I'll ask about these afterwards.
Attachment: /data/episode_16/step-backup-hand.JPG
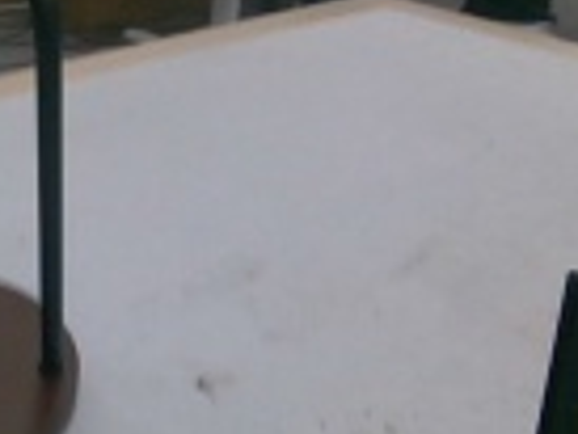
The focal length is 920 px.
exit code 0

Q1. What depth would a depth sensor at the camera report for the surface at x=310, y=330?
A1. 33.4 centimeters

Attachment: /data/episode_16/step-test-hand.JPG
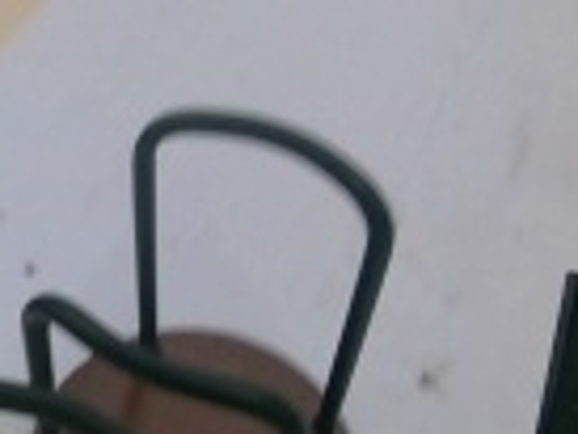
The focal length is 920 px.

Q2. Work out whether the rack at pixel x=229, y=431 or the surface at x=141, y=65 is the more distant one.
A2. the surface at x=141, y=65

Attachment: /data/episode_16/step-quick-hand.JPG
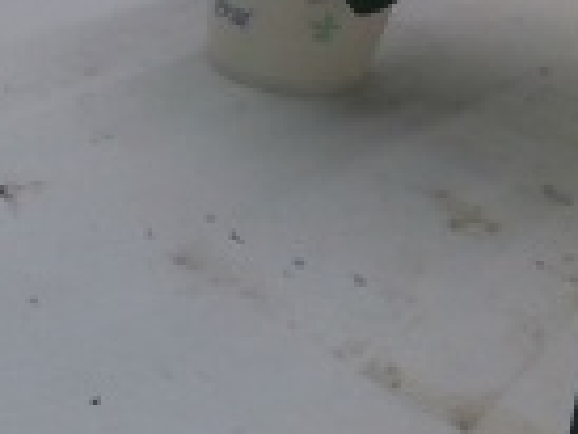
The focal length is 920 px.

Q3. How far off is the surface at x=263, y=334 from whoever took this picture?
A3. 19.6 centimeters

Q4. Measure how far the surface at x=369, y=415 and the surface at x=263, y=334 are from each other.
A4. 2.8 centimeters

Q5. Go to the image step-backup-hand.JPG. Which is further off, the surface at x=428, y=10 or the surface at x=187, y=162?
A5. the surface at x=428, y=10

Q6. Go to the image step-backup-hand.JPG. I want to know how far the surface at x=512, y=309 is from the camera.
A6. 37.4 centimeters

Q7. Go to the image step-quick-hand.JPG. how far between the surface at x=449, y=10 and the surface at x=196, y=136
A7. 15.3 centimeters

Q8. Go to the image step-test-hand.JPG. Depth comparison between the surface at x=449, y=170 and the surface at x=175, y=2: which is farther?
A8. the surface at x=175, y=2

